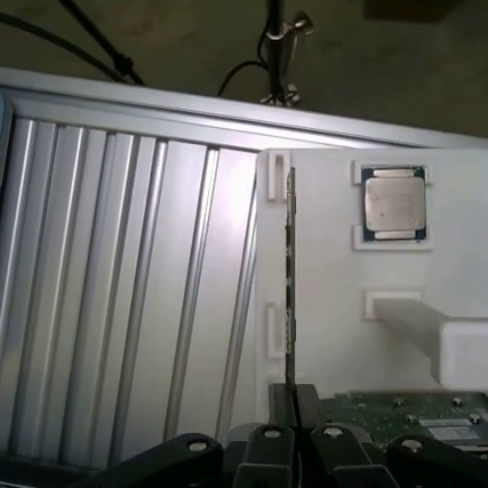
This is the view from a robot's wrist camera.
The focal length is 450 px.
For a two-finger grasp, how wide is the square silver processor chip at pixel (393, 190)? -> 4.3 cm
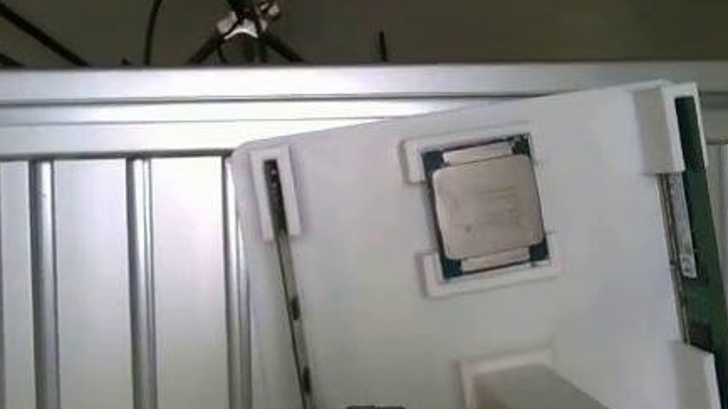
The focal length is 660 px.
For a two-finger grasp, how wide is the processor chip at pixel (485, 190)? -> 4.3 cm
